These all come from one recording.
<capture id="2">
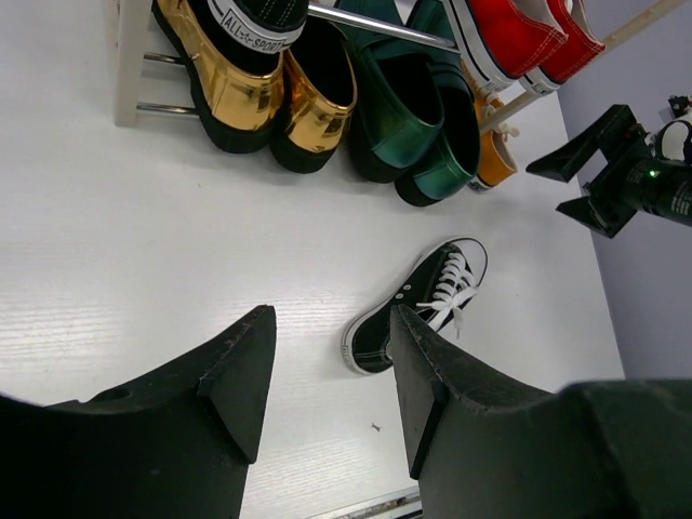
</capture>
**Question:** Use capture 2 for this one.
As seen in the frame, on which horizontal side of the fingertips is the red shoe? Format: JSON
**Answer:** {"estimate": "right"}

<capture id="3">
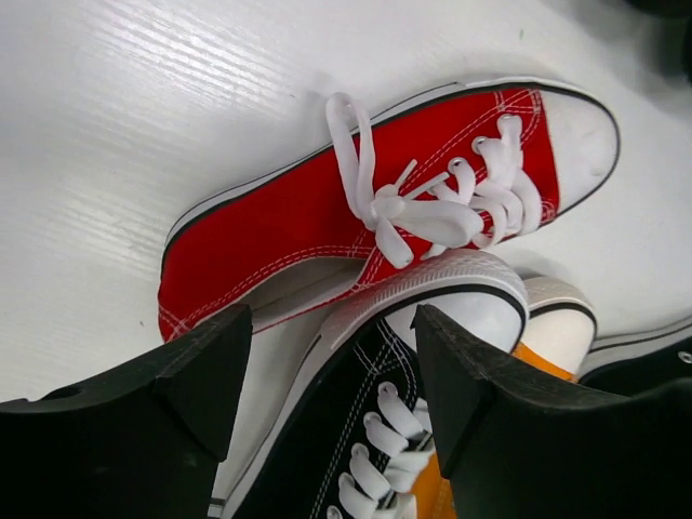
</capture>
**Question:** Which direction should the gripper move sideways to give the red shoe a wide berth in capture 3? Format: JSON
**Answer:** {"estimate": "left"}

